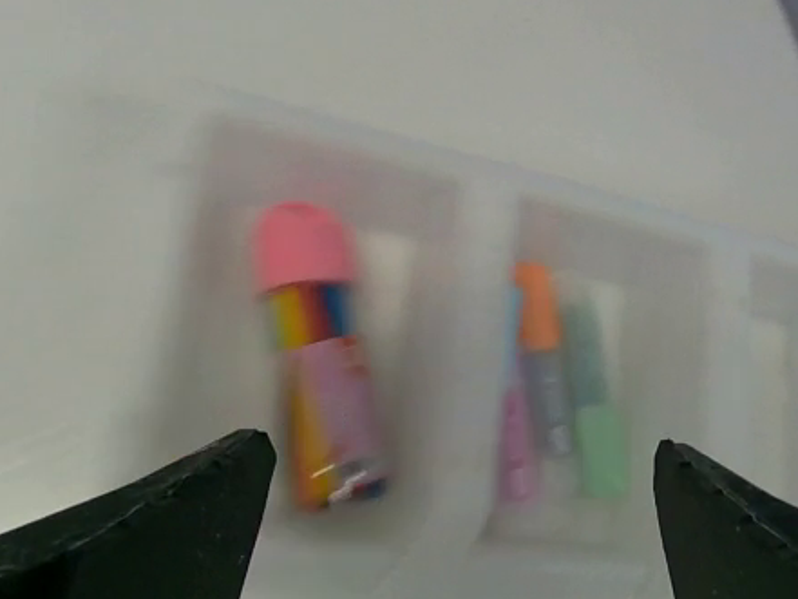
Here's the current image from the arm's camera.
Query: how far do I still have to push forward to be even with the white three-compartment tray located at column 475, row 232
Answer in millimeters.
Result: Roughly 143 millimeters ahead of the tips.
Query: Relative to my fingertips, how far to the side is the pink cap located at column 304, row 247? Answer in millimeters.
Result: Best guess: 71 millimeters to the left.
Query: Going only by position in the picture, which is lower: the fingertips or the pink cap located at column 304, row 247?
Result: In the picture, the fingertips appear lower than the pink cap located at column 304, row 247.
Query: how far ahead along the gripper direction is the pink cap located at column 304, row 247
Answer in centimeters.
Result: 14.5 centimeters more.
